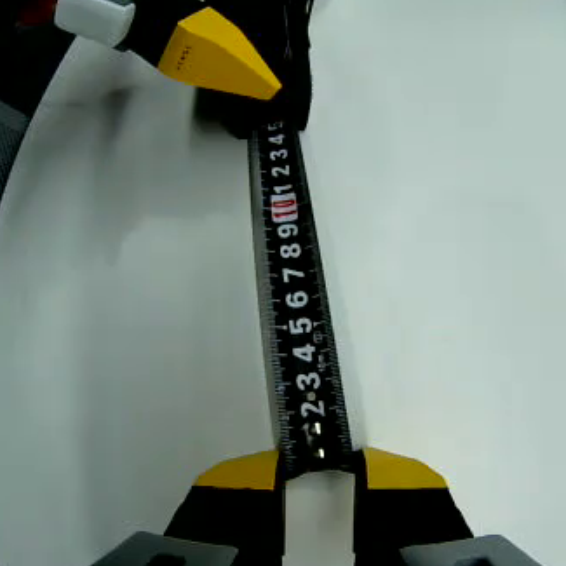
The real width of the tape measure @ (300,342) is roughly 24 millimetres.
The tape measure @ (300,342) sits 122 millimetres from the camera.
